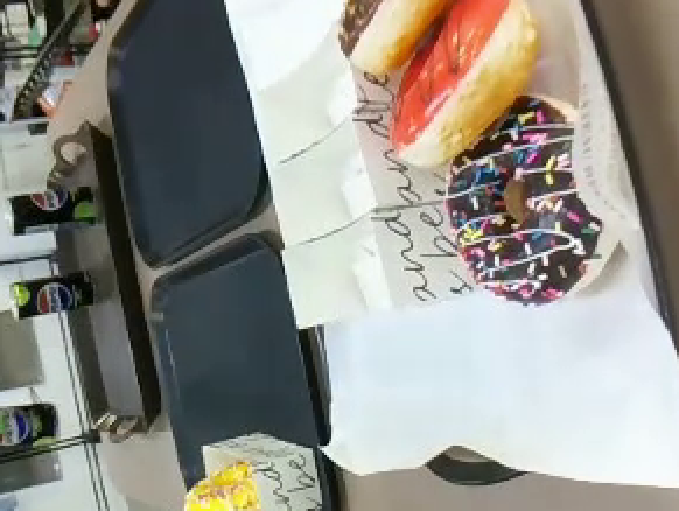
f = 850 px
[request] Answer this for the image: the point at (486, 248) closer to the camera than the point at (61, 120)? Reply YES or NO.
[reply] YES
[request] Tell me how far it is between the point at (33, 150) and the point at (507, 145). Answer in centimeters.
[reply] approximately 377.3 cm
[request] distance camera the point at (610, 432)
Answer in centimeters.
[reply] approximately 36.0 cm
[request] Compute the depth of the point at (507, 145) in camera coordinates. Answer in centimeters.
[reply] approximately 36.0 cm
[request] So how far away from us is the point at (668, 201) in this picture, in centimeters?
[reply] approximately 34.6 cm
